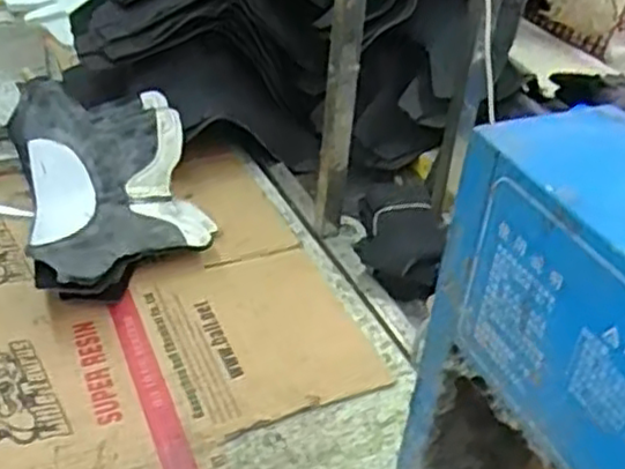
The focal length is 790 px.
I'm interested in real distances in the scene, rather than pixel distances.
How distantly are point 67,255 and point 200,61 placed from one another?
0.42 metres

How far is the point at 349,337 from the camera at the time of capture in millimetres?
821

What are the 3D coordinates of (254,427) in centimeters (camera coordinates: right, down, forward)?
(-5.3, 17.7, 71.9)

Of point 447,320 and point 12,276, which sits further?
point 12,276

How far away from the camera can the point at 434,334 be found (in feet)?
1.83

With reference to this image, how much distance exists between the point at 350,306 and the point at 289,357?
10.6 cm

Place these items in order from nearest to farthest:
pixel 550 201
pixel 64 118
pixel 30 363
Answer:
pixel 550 201, pixel 30 363, pixel 64 118

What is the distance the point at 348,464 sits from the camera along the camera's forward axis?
69.6cm

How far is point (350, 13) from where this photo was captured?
825 mm

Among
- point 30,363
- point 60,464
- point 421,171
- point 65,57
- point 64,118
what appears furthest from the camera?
point 65,57

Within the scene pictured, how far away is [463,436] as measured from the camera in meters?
0.67

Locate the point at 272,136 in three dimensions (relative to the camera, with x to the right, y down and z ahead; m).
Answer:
(-0.063, -0.151, 1.216)

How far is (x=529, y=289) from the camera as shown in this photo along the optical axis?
0.46 metres

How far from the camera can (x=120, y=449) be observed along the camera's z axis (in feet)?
2.24

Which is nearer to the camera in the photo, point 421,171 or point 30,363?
point 30,363

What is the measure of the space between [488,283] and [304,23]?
743 mm

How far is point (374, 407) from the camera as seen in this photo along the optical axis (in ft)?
2.46

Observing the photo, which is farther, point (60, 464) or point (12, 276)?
point (12, 276)

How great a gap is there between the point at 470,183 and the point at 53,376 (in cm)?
46.4

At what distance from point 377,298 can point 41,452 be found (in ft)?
1.32

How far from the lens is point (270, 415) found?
734 millimetres

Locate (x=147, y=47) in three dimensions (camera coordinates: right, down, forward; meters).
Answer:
(-0.233, -0.263, 1.103)

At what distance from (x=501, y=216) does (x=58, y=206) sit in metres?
0.61
